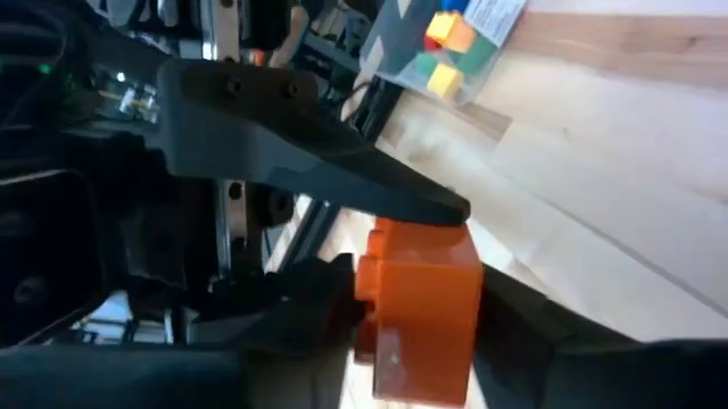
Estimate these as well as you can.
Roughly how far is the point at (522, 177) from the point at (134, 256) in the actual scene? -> Approximately 25.4 centimetres.
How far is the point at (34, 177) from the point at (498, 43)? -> Approximately 35.2 centimetres.
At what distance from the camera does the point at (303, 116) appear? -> Approximately 11.5 centimetres.
